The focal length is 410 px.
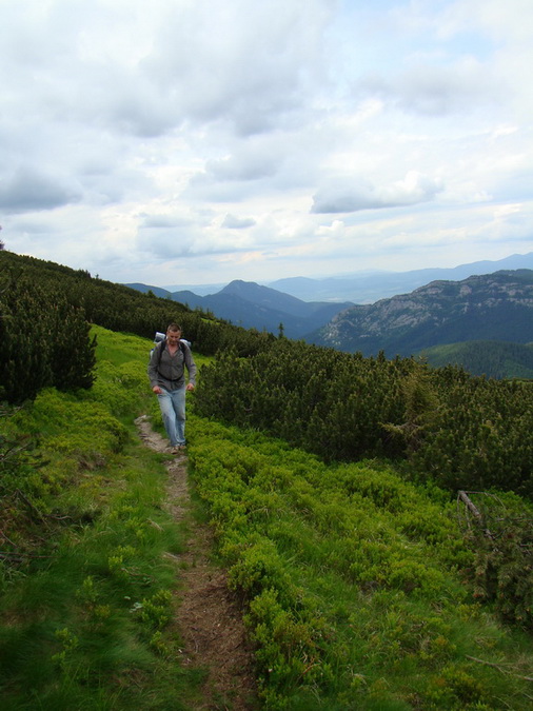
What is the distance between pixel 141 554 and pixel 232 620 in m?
1.35

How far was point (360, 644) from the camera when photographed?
405cm

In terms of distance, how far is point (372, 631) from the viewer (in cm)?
425

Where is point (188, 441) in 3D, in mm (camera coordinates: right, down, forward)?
(-1840, 2025, 9695)

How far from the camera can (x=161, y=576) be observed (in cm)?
471

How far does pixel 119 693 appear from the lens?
10.2 feet

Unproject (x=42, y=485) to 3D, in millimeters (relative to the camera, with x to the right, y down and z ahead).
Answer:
(-3036, 1757, 5609)

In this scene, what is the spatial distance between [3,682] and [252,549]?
2.73 m

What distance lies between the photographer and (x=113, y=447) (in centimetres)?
859

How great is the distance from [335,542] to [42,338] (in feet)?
24.3

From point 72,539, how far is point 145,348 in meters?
15.2

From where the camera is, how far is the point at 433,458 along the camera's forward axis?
322 inches

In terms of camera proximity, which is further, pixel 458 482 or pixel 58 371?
pixel 58 371

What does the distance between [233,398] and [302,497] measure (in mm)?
4625

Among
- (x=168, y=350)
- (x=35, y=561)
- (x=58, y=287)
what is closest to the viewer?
(x=35, y=561)

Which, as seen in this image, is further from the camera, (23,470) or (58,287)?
(58,287)

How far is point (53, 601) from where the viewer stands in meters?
3.73

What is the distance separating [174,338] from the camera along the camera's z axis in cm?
934

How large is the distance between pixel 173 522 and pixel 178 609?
1.81 metres

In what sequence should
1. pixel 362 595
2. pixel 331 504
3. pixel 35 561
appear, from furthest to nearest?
pixel 331 504, pixel 362 595, pixel 35 561

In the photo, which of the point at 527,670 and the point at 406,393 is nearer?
the point at 527,670

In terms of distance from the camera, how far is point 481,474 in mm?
7645

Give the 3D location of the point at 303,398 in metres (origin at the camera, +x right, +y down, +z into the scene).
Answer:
(0.97, 1.13, 10.78)
